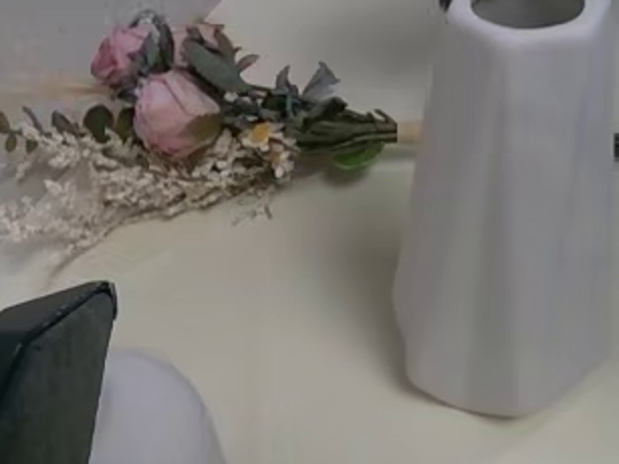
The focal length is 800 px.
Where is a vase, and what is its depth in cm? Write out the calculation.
Location: (507, 249)
Edge pixels: (412, 187), (611, 196)
Size in pixels = √((611 − 412)² + (196 − 187)²) = 199 px
Physical size ≈ 6.0 cm
Distance from the camera = focal length × physical size / size in pixels = 800 × 6.0 / 199 = 24.1 cm
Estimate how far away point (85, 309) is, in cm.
9.3
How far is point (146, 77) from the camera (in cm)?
35.0
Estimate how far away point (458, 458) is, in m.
0.27
